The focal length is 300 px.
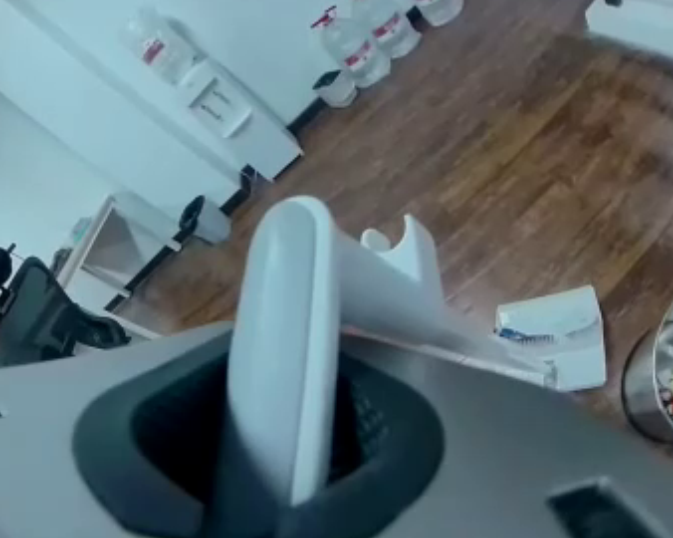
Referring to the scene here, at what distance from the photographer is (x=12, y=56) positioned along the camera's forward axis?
78.7cm

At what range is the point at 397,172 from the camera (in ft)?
4.106

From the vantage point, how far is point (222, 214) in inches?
75.35

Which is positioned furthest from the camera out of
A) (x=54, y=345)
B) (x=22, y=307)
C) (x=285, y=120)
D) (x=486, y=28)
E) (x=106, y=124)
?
(x=285, y=120)

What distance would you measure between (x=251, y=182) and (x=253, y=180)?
0.021m

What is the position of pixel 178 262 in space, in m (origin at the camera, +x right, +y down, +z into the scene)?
(-1.275, -0.003, 2.262)

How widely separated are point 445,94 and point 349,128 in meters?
0.574

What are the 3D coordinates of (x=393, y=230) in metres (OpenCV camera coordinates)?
(0.216, -0.141, 1.152)

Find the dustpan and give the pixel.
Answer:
(560, 335)

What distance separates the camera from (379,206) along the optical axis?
124.4 centimetres

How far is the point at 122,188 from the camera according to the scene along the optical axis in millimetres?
1844

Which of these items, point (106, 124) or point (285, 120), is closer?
point (106, 124)

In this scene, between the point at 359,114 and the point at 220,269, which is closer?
the point at 359,114

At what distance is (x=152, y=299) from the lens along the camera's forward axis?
224.7 centimetres

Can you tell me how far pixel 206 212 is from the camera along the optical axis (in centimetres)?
178.9

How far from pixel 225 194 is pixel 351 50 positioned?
1.262m

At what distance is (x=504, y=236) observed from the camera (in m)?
0.886

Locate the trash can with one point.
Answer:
[640,387]

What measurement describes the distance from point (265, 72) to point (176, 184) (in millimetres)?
975
